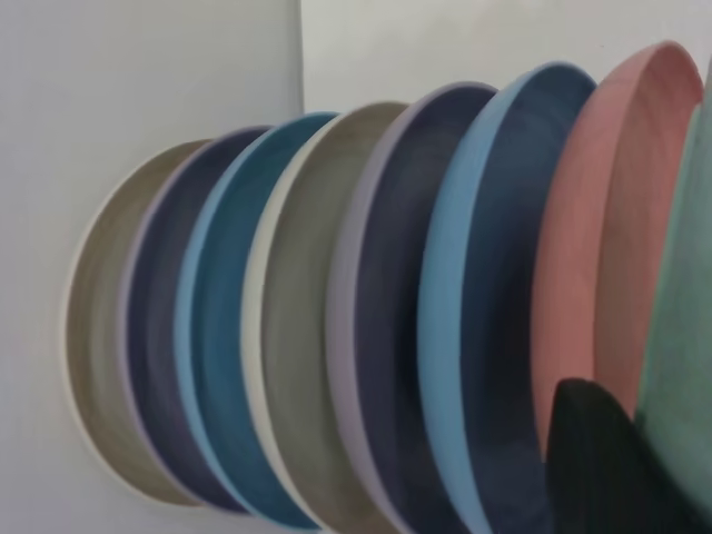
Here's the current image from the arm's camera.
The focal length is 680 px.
Prompt: What depth would a depth sensor at the camera report for the surface at 601,110, in cm? Just the number.
Response: 20.3

Prompt: For this image, is the camera closer to the surface at 466,206 or not, when compared with the surface at 515,68? Reply YES or NO.
Response: YES

Prompt: Depth ordering question: the surface at 592,215 in front of the surface at 542,43 relative to the camera? Reply YES or NO.
Response: YES

